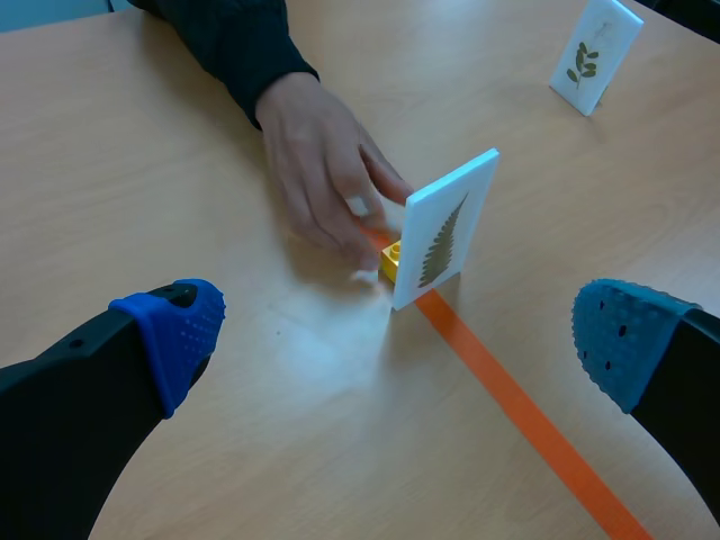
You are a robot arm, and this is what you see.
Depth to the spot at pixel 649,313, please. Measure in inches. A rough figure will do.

around 3 inches

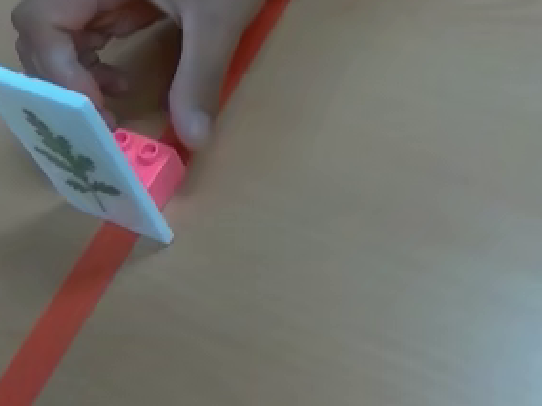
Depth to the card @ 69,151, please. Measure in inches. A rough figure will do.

around 12 inches

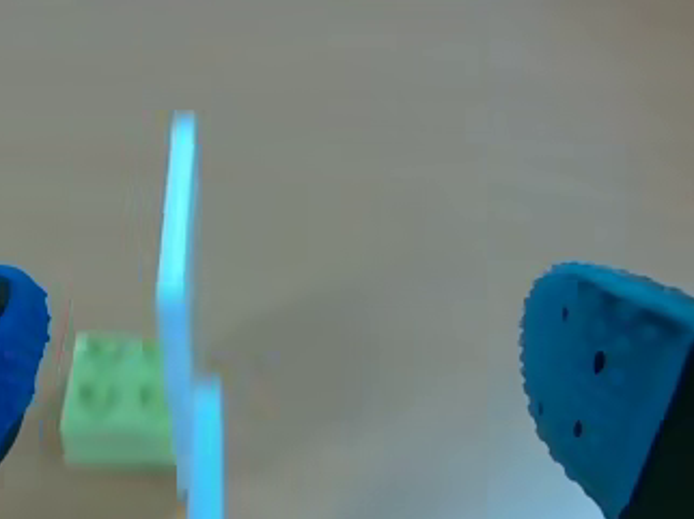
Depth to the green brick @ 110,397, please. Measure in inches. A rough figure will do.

around 9 inches

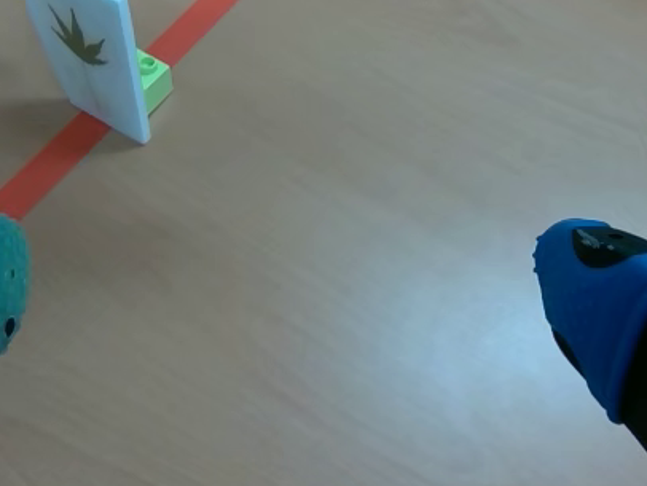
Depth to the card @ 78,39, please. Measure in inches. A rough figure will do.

around 11 inches

